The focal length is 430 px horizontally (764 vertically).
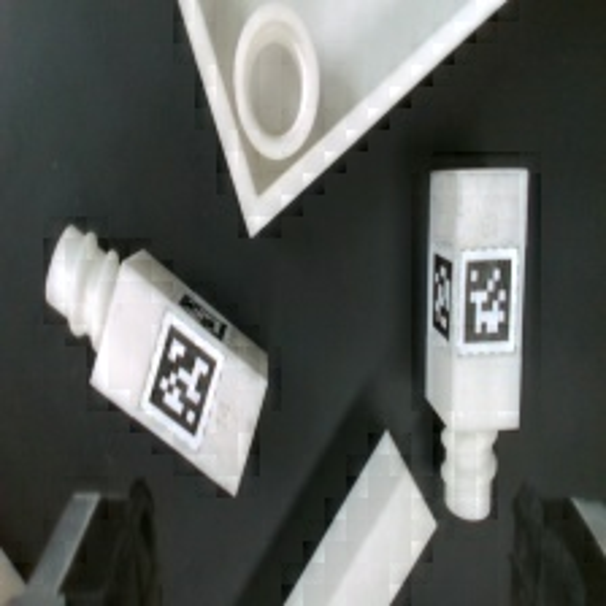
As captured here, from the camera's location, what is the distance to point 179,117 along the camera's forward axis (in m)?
0.19

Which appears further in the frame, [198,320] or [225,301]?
[225,301]

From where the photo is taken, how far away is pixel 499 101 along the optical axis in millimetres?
201

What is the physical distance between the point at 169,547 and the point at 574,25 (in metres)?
0.24

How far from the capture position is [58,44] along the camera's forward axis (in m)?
0.18

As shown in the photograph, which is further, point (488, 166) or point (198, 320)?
point (488, 166)

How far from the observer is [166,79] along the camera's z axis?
18.5 centimetres

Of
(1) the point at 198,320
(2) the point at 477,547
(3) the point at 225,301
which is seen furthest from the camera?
(2) the point at 477,547

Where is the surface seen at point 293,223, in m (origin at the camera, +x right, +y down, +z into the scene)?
(-0.006, -0.019, 0.196)

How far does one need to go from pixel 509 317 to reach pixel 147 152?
160 millimetres

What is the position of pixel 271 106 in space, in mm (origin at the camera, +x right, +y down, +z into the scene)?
(-15, -47, 185)

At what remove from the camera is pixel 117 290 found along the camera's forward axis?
16.1cm

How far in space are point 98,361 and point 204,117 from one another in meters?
0.07

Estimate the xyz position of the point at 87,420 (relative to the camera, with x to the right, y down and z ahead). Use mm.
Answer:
(-100, 31, 195)

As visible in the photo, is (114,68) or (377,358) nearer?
(114,68)

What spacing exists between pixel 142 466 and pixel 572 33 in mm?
232

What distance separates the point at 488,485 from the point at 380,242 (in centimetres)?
7.7

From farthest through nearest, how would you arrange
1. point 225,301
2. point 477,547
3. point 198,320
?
point 477,547
point 225,301
point 198,320

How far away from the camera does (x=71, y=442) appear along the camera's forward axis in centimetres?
19.5

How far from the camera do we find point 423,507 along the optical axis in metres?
0.18

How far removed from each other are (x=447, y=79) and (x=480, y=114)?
1.8cm

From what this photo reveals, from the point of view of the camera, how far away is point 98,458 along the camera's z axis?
0.645 ft

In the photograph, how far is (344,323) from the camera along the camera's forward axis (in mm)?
203
